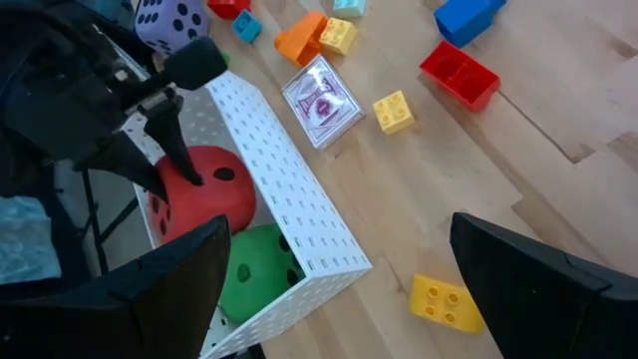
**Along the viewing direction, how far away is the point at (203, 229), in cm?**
9.3

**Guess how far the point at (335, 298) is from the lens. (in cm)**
34.0

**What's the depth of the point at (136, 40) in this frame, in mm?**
575

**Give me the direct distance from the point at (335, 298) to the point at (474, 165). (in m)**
0.191

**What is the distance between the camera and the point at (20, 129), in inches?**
7.0

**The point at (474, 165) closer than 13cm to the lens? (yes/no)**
no

